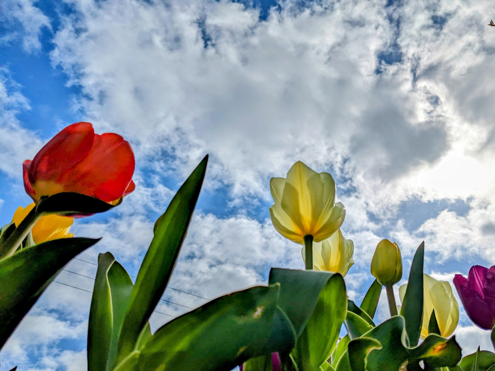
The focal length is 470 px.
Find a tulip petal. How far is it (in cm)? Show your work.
Position in the image: (103, 169)
Edge pixels: (76, 192), (130, 145)
Size in the image = sqrt((130 - 76)^2 + (192 - 145)^2) = 72 px
True size ≈ 4.4 cm
Depth = focal length * true size / size in the image = 470 * 4.4 / 72 = 28.7 cm
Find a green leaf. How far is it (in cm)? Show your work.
Position in the image: (160, 260)
Edge pixels: (117, 361), (205, 157)
Size in the image = sqrt((205 - 117)^2 + (361 - 157)^2) = 222 px
True size ≈ 11.8 cm
Depth = focal length * true size / size in the image = 470 * 11.8 / 222 = 25.0 cm
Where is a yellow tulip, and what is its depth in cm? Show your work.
Position in the image: (305, 205)
Edge pixels: (287, 173), (326, 238)
Size in the image = sqrt((326 - 287)^2 + (238 - 173)^2) = 76 px
True size ≈ 5.8 cm
Depth = focal length * true size / size in the image = 470 * 5.8 / 76 = 35.9 cm
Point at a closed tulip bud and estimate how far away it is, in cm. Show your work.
Position in the image: (81, 165)
Edge pixels: (23, 168), (134, 162)
Size in the image = sqrt((134 - 23)^2 + (168 - 162)^2) = 111 px
True size ≈ 6.8 cm
Depth = focal length * true size / size in the image = 470 * 6.8 / 111 = 28.8 cm
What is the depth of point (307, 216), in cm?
35.0
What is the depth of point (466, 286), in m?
0.393
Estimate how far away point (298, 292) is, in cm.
24.7
